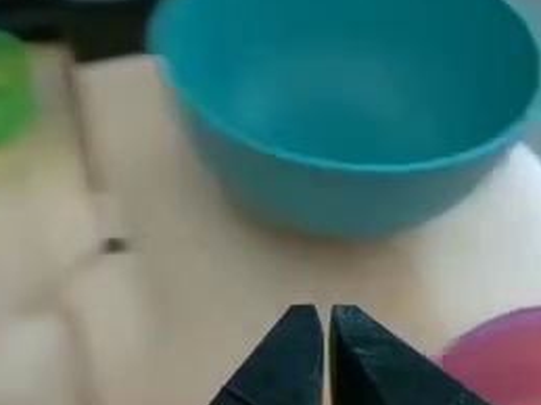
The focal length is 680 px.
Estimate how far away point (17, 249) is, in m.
0.468
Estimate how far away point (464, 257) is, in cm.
47.4
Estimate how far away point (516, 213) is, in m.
0.503
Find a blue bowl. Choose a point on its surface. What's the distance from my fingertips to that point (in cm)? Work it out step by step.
Where the fingertips would meet: pixel (339, 351), depth ≈ 10.9 cm
Blue bowl: pixel (351, 59), depth ≈ 32.8 cm
Forward = object depth - fingertip depth = 32.8 - 10.9 = 21.9 cm
Right of the fingertips ≈ 2.7 cm
Down from the fingertips ≈ -10.3 cm
Distance = √(forward² + right² + down²) = √(21.9² + 2.7² + (-10.3)²) = 24.4 cm
